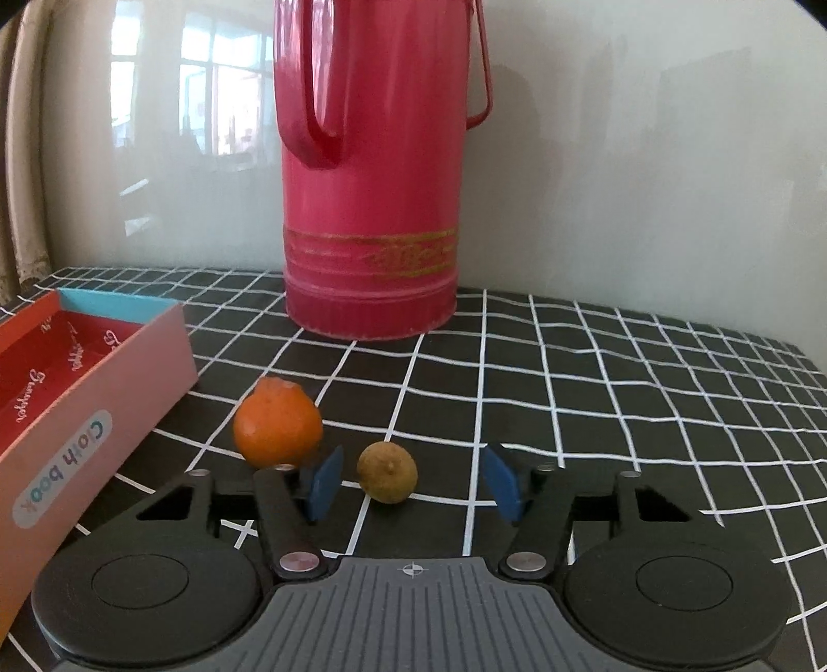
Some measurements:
Q: A vertical line starts at the photo's centre and slides sideways. To reach a side edge without ever crossing the box near <127, 346>, which way should it slide, right or left?
A: right
Q: If y counts upward from the bottom of the image, does min(y of the tall red thermos flask, y of the yellowish fruit near <386, 468>) equal the y of the tall red thermos flask?
A: no
Q: Would you need to add to the box near <127, 346>'s x-coordinate to reach the centre's x?
A: yes
Q: If this photo were printed across a two-page spread, which page would the large orange near <277, 425> be on, left or right?
A: left
